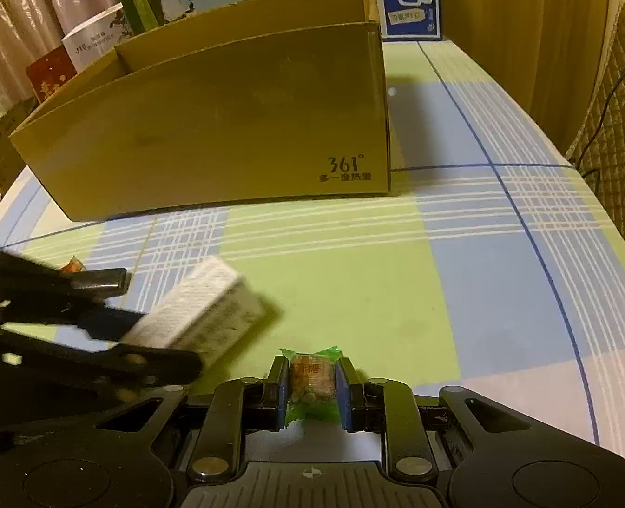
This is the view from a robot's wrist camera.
- I want to know how far the spot at pixel (115, 252) is from the camera. In cm, please.
- around 27.3 cm
- Depth to the spot at pixel (470, 464), please. In cm, please.
- around 5.2 cm
- What's the depth to the spot at pixel (33, 338), in cm?
- around 9.1 cm
- Where along the depth axis is the spot at pixel (431, 267), counting from the camera, in cm?
- around 20.6 cm
- Please report the distance between the lens and the spot at pixel (244, 194). In cm, please.
- around 26.6 cm
- Which is further off, the spot at pixel (504, 236) or the spot at pixel (353, 417)?
- the spot at pixel (504, 236)
- Report the point-to-point distance between the spot at pixel (470, 464) and the spot at pixel (353, 417). In cm, please.
- around 4.5 cm
